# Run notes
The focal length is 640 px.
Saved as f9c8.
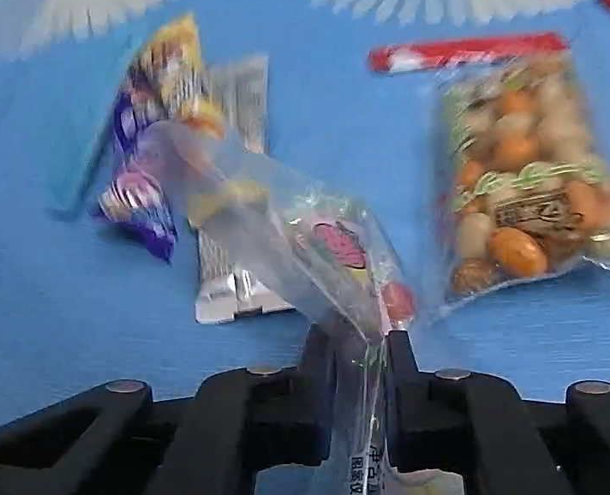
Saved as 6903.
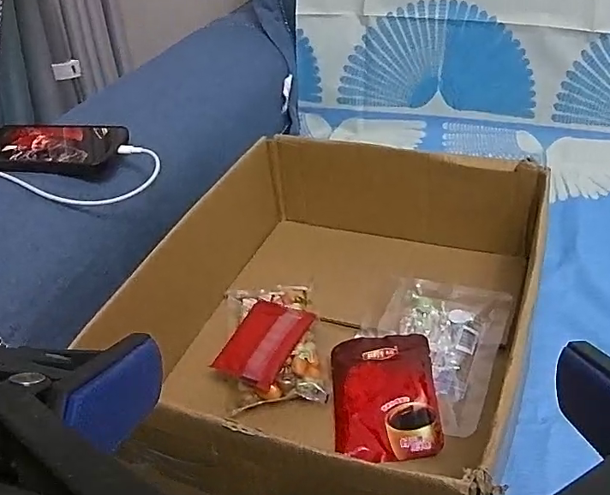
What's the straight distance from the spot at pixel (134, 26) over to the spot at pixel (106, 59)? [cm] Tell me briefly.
10 cm
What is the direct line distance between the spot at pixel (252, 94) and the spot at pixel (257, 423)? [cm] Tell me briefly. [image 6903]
It comes to 46 cm.
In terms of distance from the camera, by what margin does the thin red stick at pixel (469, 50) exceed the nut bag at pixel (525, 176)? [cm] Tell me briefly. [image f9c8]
Around 10 cm deeper.
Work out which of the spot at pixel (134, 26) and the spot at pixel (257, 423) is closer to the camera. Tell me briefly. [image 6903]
The spot at pixel (257, 423), I think.
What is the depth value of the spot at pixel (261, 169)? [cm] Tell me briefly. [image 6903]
I'd estimate 64 cm.
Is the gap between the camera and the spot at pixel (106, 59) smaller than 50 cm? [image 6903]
nope
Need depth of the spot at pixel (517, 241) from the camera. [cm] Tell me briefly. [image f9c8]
20 cm from the camera.
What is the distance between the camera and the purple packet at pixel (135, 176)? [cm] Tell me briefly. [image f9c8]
That's 26 cm.
